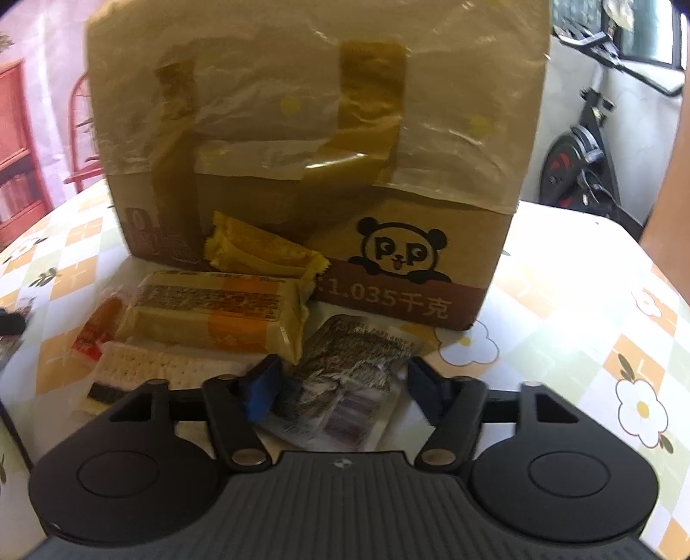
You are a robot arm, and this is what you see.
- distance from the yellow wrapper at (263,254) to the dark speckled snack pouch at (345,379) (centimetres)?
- Straight line: 8.4 cm.
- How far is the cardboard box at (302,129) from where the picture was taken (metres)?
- Depth: 0.144 m.
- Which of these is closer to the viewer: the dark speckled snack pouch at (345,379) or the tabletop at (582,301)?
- The dark speckled snack pouch is in front.
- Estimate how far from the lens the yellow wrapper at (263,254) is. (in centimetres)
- It's roughly 18.3 cm from the lens.
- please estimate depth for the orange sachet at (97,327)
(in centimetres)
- About 17.5 cm.
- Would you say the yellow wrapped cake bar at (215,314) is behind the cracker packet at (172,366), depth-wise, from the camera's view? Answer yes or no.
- Yes.
